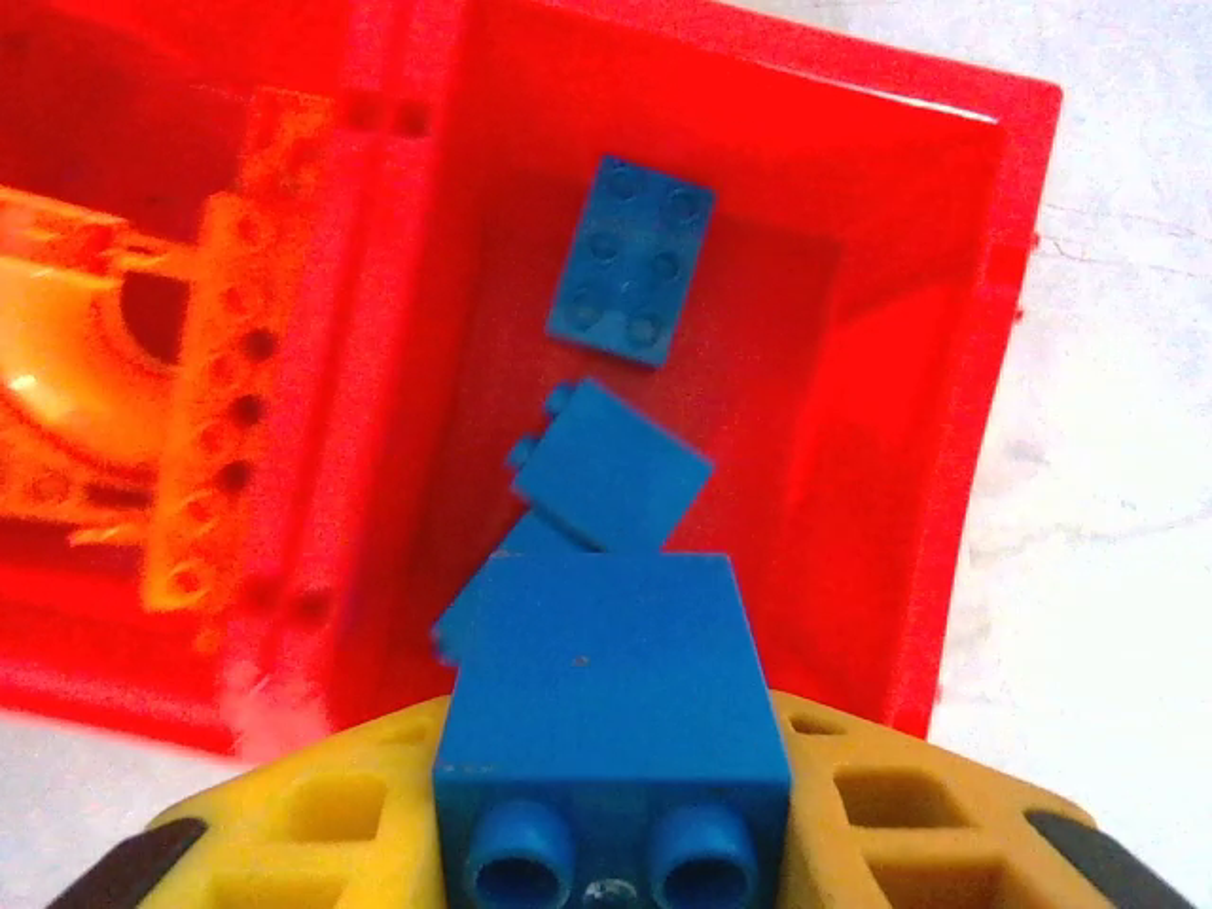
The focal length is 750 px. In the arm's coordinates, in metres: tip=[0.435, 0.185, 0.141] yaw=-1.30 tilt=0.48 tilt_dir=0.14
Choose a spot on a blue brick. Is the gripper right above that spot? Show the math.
Blue brick: pixel (616, 481)
Where the gripper would land: (609, 737)
Gap right in the picture ≈ 0.009 m
Gap up in the picture ≈ 0.031 m
Picture right, in the arm's axes = (cos(yaw), sin(yaw)) = (cos(-1.30), sin(-1.30)) = (0.267, -0.964)
Picture up, in the arm's axes = (-sin(yaw), cos(yaw)) = (0.964, 0.267)
Move = gap right × picture right + gap up × picture up = 0.009 × (0.267, -0.964) + 0.031 × (0.964, 0.267) = (0.032, 0.000) m
Goal = tip + move = (0.435, 0.185) + (0.032, 0.000) = (0.467, 0.185) m
Distance to move = √(0.032² + 0.000²) = 0.032 m
Lined up (within 0.02 m)? 0.032 ≥ 0.02, so no
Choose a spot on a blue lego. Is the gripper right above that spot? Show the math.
Blue lego: pixel (633, 256)
Where the gripper would land: (609, 737)
Gap right in the picture ≈ 0.014 m
Gap up in the picture ≈ 0.087 m
Picture right, in the arm's axes = (cos(yaw), sin(yaw)) = (cos(-1.30), sin(-1.30)) = (0.267, -0.964)
Picture up, in the arm's axes = (-sin(yaw), cos(yaw)) = (0.964, 0.267)
Move = gap right × picture right + gap up × picture up = 0.014 × (0.267, -0.964) + 0.087 × (0.964, 0.267) = (0.088, 0.010) m
Goal = tip + move = (0.435, 0.185) + (0.088, 0.010) = (0.523, 0.195) m
Distance to move = √(0.088² + 0.010²) = 0.089 m
Lined up (within 0.02 m)? 0.089 ≥ 0.02, so no
